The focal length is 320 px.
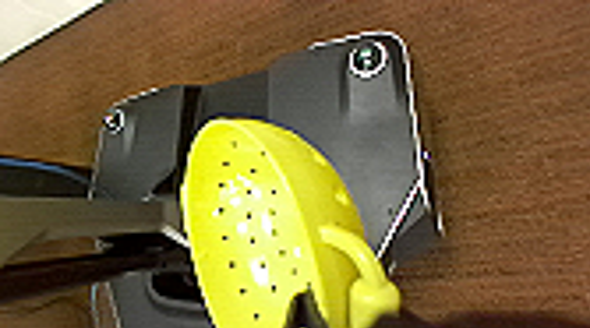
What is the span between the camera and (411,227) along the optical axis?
42.0cm

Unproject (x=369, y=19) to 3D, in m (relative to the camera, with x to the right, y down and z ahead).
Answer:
(0.160, -0.314, 0.691)

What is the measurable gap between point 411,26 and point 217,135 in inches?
22.57

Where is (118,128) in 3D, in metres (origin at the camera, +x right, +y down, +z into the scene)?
(-0.373, -0.075, 0.676)

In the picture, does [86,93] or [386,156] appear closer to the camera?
[386,156]

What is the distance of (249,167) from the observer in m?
0.204

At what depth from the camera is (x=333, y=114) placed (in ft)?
1.592

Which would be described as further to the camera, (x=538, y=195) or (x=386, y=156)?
(x=538, y=195)

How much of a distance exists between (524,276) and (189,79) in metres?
0.889

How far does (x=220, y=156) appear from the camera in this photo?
20.1cm

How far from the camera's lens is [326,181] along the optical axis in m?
0.143

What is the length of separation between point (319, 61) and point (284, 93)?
0.076 metres

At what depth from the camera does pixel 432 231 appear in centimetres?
47.0

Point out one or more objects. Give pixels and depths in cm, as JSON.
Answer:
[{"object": "yellow-green bowl", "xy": [263, 234], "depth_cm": 20.2}]

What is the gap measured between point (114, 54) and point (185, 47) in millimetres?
307

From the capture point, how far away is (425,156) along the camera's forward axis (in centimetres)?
43.6

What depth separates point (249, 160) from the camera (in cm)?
20.2

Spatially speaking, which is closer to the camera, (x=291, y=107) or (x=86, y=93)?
(x=291, y=107)
